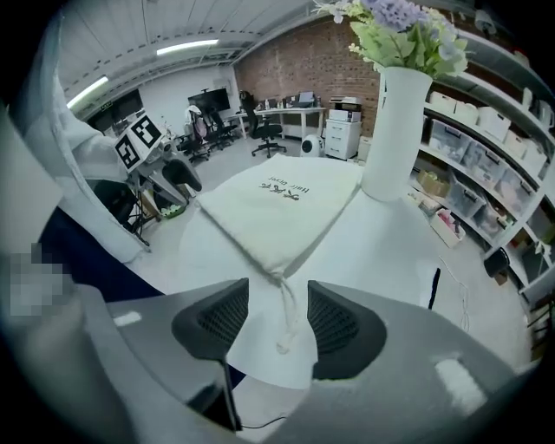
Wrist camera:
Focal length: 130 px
> Give the depth of the surface at (395,190) relative to the camera. A rough figure will do.
20 centimeters.
> Tell me the distance from the viewpoint to the surface at (169,205). A rough figure will do.
124 centimeters.
> need distance the surface at (395,190) to the surface at (310,159)
A rough figure will do.
24 centimeters.
> From where the camera sits, does the surface at (310,159) lie nearer than the surface at (196,138)?
Yep.
> how far is the surface at (356,151) from the surface at (260,324) in real life
A rough figure will do.
253 centimeters.
